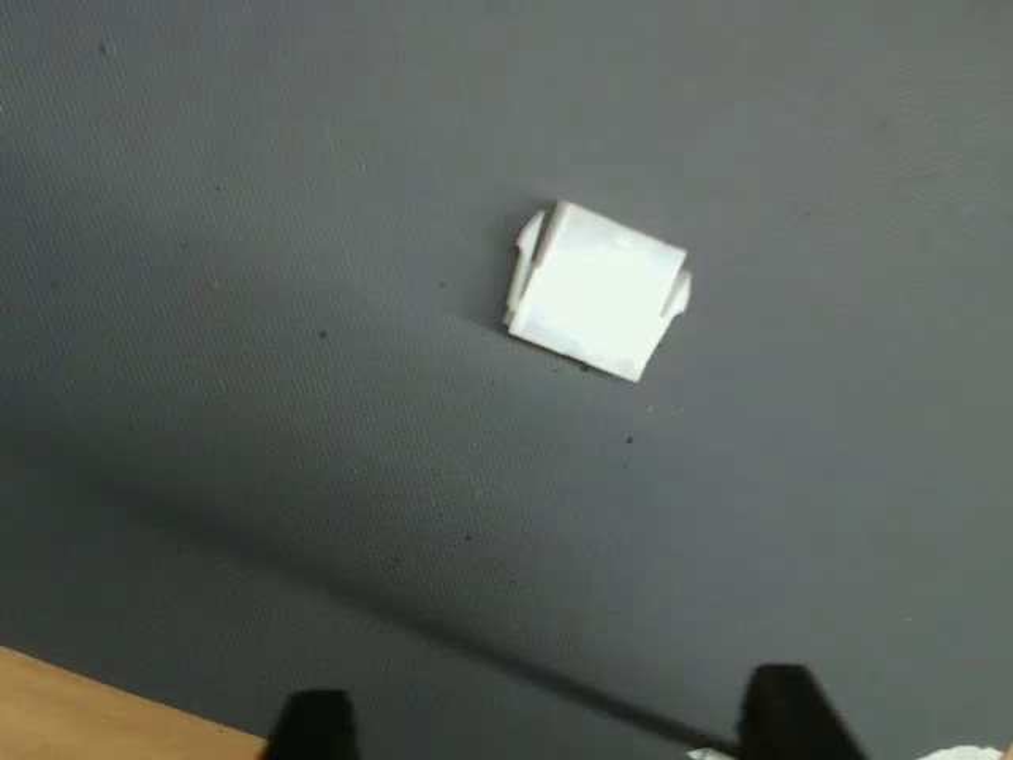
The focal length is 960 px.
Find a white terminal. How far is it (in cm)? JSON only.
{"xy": [599, 288], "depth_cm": 16.7}
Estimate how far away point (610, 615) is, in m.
0.193
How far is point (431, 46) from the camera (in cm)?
16.4
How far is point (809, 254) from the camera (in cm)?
18.1
